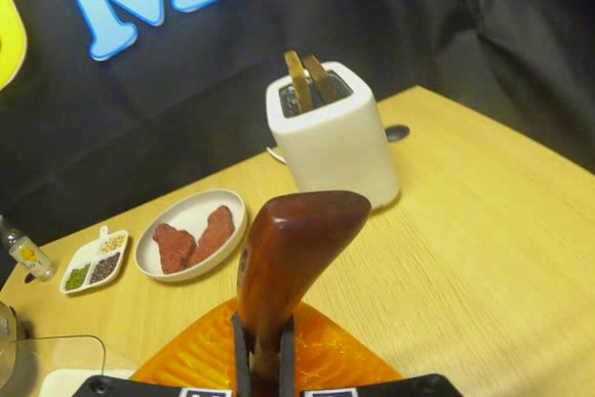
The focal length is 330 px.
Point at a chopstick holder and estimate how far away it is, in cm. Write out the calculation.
Location: (336, 139)
Edge pixels: (282, 161), (384, 125)
Size in the image = √((384 - 282)² + (161 - 125)²) = 108 px
True size ≈ 11.8 cm
Depth = focal length · true size / size in the image = 330 · 11.8 / 108 = 36.1 cm
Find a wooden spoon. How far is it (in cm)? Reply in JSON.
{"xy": [288, 257], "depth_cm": 7.7}
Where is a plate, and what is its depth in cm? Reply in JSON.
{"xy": [190, 237], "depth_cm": 49.1}
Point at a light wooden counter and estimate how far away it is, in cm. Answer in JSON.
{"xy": [528, 248], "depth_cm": 23.1}
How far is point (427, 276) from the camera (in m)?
0.272
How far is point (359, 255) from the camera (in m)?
0.339
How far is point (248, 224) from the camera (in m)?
0.478
